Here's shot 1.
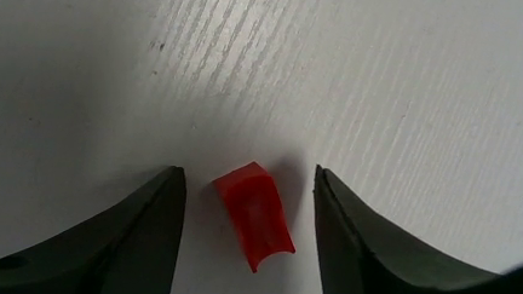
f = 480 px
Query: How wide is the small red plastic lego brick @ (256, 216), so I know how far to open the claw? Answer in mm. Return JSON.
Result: {"value_mm": 17}
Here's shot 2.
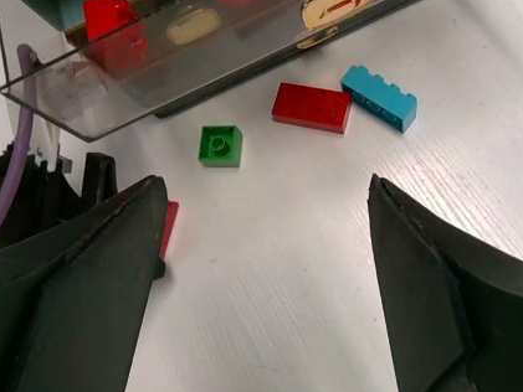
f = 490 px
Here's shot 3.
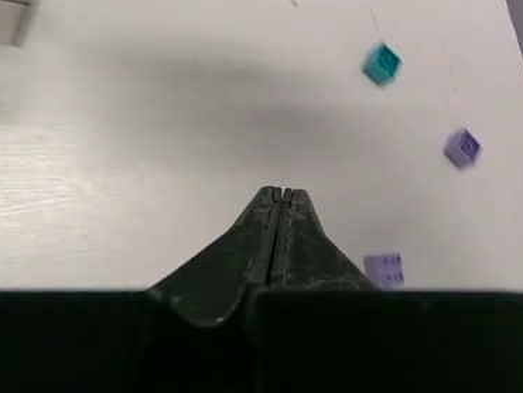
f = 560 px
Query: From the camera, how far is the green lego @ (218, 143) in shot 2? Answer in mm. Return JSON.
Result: {"value_mm": 431}
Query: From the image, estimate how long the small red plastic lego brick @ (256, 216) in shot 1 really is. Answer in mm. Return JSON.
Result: {"value_mm": 31}
